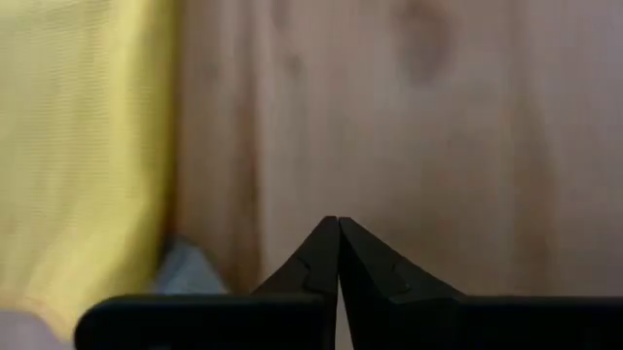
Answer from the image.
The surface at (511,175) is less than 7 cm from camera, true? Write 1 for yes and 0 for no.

0

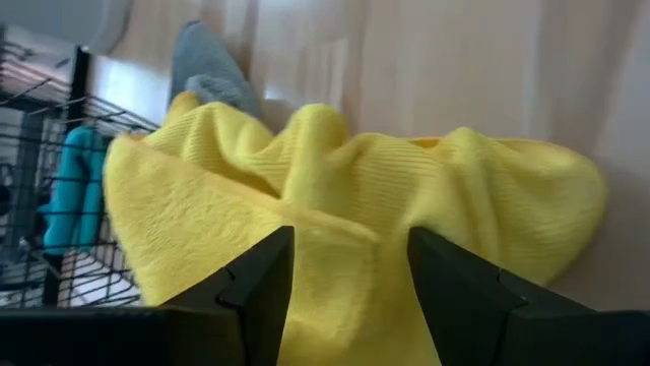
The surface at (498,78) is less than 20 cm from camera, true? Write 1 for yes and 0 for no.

1

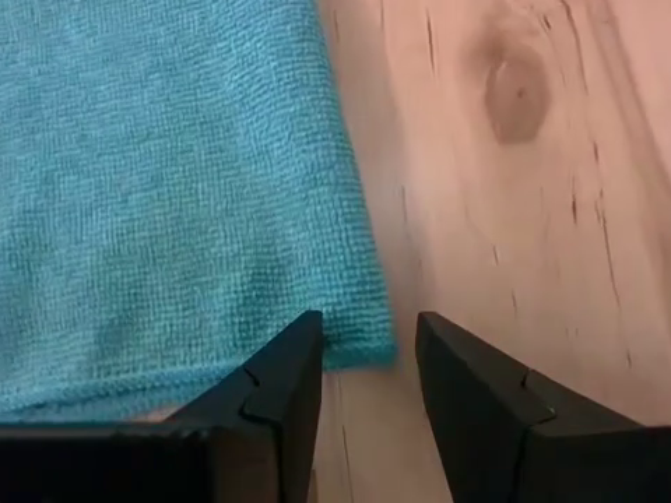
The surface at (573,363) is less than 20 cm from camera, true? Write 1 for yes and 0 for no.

1

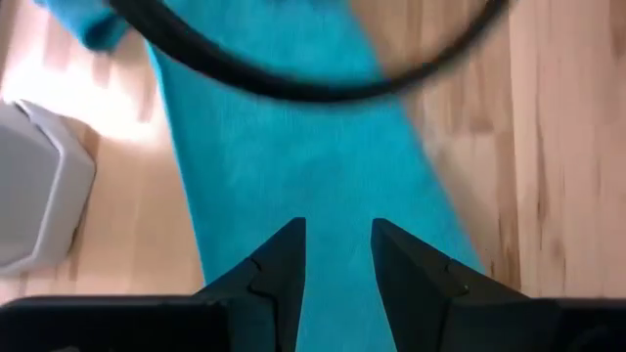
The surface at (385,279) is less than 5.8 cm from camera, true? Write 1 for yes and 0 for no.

0

